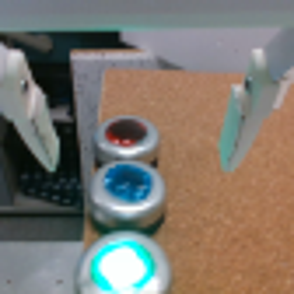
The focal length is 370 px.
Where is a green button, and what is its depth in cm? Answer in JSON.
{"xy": [124, 267], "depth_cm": 26.1}
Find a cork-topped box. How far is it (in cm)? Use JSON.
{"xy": [201, 211], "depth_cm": 35.3}
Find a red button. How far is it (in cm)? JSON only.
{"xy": [124, 134], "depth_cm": 37.2}
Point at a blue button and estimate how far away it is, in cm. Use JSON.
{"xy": [127, 187], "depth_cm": 31.4}
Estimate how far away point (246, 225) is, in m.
0.342
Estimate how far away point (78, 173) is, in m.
2.014
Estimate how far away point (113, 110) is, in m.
0.479
